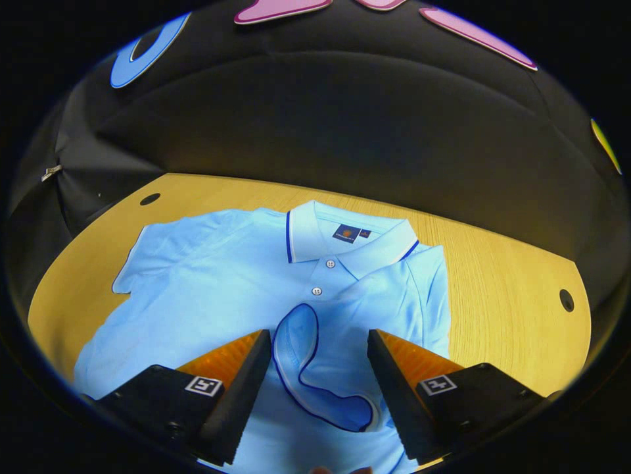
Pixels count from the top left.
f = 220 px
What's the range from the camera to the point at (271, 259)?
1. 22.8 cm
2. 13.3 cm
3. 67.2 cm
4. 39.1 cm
1.
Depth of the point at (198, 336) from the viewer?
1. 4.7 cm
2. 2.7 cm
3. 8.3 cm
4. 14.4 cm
4.
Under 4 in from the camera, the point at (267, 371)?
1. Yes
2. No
2.
